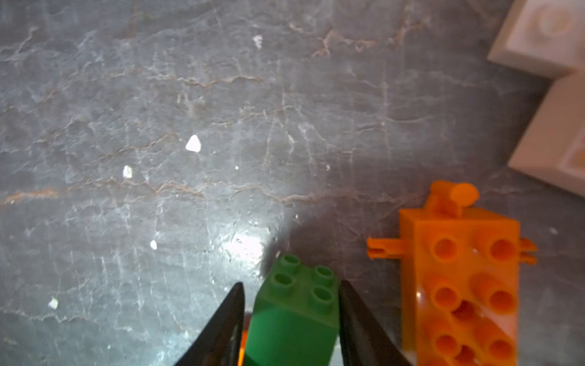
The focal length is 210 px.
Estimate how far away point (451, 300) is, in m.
0.073
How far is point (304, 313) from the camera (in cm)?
7.2
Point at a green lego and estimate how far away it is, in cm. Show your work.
Location: (297, 304)
Opposite edges: (253, 306), (339, 329)
Span in the image = √((339 − 253)² + (329 − 306)²) = 89 px
Physical span ≈ 3.1 cm
Depth = focal length × physical span ÷ span in the image = 210 × 3.1 ÷ 89 = 7.3 cm
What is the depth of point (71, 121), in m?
0.129
